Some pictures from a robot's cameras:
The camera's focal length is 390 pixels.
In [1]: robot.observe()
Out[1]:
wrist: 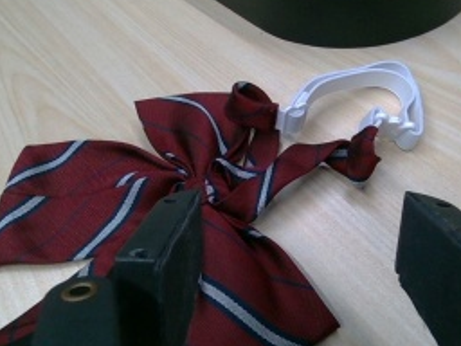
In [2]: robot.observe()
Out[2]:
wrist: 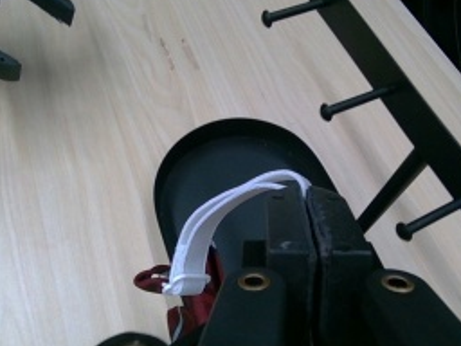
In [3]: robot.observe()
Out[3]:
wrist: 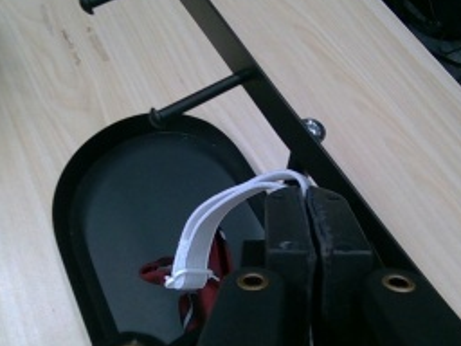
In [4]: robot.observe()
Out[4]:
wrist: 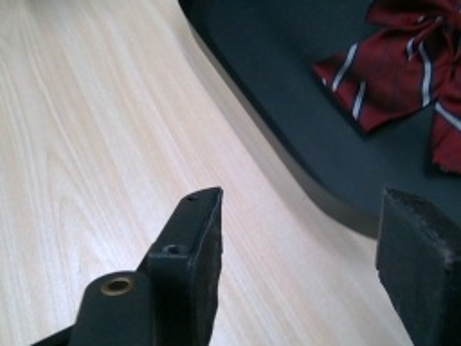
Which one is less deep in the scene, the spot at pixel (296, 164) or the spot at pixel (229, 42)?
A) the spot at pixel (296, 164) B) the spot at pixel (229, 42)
A)
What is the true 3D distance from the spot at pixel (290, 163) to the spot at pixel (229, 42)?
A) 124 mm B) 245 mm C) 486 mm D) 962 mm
A)
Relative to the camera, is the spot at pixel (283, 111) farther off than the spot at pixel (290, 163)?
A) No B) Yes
B)
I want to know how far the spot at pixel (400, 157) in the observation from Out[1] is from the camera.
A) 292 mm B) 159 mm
B)
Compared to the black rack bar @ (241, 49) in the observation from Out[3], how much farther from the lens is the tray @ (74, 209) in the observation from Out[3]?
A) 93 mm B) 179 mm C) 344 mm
B)
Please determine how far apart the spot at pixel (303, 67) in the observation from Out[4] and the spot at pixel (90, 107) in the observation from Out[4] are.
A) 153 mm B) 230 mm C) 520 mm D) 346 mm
A)
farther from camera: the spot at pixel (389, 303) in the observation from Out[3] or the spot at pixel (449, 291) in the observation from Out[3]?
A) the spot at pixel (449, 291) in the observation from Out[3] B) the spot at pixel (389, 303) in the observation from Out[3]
A)
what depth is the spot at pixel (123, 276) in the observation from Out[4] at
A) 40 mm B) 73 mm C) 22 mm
B)
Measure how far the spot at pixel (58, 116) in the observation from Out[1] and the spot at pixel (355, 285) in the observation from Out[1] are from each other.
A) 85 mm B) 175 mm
B)
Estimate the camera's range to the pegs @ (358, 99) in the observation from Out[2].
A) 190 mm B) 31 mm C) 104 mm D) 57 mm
A)
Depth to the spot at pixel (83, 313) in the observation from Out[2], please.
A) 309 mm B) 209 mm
A)
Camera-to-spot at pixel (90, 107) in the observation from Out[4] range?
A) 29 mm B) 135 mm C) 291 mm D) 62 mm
C)
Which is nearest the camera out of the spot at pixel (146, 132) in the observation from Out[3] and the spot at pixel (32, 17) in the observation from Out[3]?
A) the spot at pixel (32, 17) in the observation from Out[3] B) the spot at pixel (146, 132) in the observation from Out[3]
B)
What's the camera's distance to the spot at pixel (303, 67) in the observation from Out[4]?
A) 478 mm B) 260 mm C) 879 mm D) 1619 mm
B)
